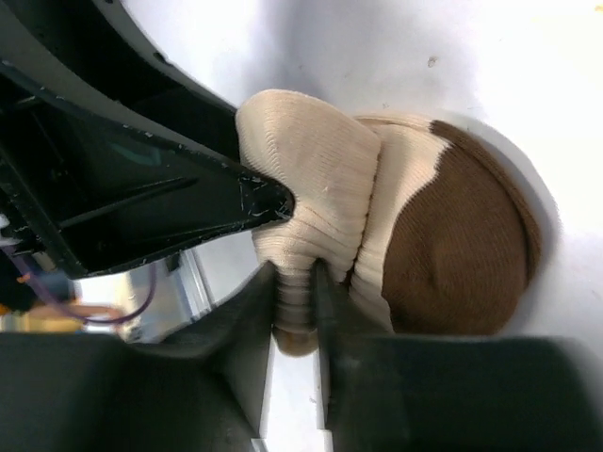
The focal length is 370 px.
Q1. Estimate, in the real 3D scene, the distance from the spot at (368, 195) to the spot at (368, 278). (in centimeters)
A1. Just about 2.9 centimeters.

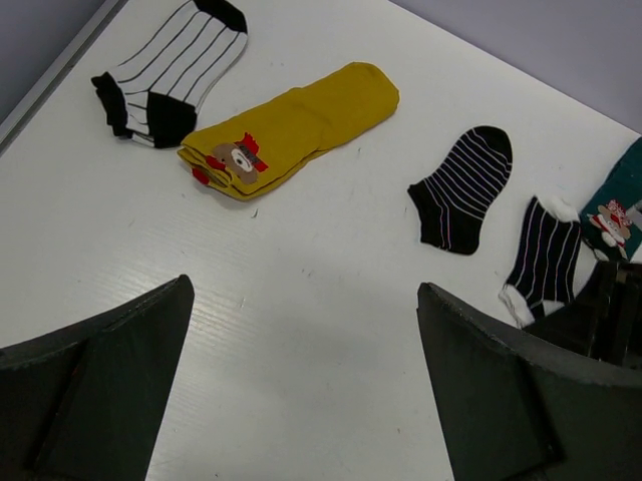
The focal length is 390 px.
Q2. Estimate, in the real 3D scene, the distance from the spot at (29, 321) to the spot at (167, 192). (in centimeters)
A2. Just about 15.2 centimeters.

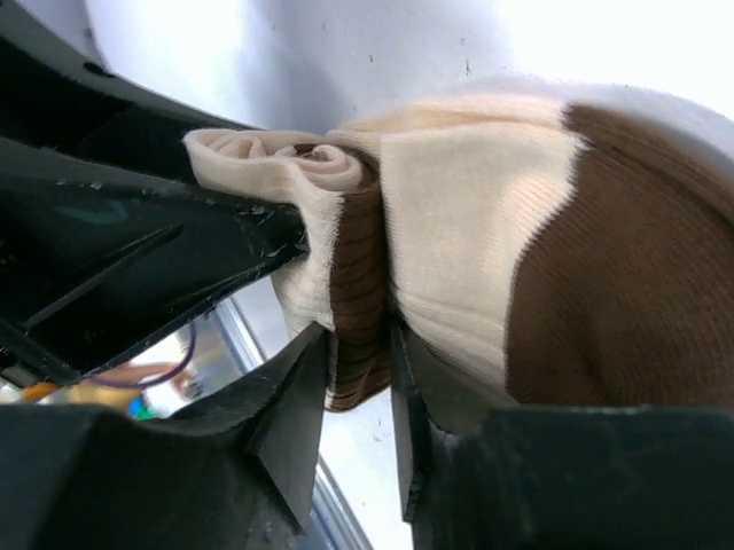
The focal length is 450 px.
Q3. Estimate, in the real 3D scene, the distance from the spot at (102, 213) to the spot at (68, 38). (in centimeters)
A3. Just about 59.7 centimeters.

